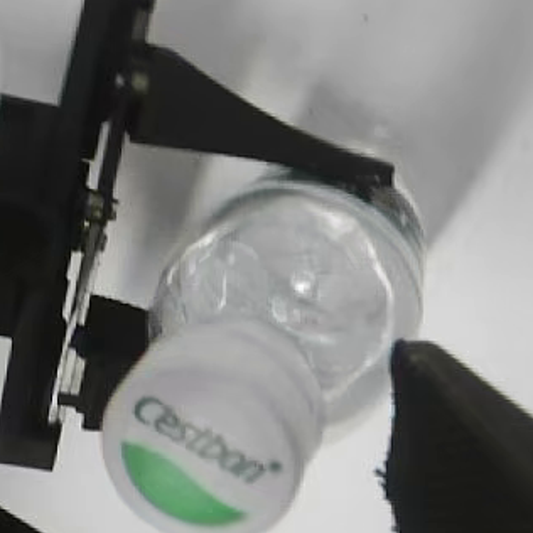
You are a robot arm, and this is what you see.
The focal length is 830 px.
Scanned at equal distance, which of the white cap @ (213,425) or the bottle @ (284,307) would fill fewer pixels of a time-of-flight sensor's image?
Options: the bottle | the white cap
the white cap
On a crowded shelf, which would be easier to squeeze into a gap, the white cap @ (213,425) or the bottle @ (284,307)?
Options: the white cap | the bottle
the white cap
